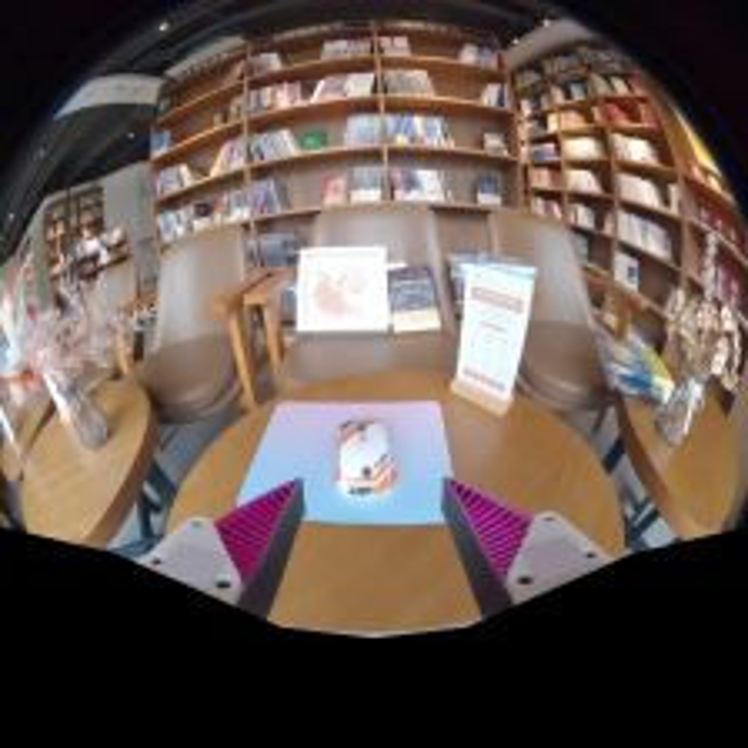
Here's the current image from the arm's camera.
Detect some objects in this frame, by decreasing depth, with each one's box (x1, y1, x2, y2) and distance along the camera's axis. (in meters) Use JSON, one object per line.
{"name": "book", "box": [324, 177, 347, 204], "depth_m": 1.681}
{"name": "book", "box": [478, 174, 501, 204], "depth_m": 1.524}
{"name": "book", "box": [304, 130, 327, 150], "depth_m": 1.423}
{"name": "brown leather chair", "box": [280, 204, 457, 391], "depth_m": 0.933}
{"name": "white framed picture", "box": [297, 247, 391, 331], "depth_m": 0.912}
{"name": "book", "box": [387, 264, 441, 334], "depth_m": 0.898}
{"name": "brown leather chair", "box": [124, 227, 247, 424], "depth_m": 0.758}
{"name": "brown leather chair", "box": [488, 207, 618, 411], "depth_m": 0.698}
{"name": "pastel mouse pad", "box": [237, 401, 451, 524], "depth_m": 0.401}
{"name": "white menu sign stand", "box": [451, 264, 534, 414], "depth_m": 0.367}

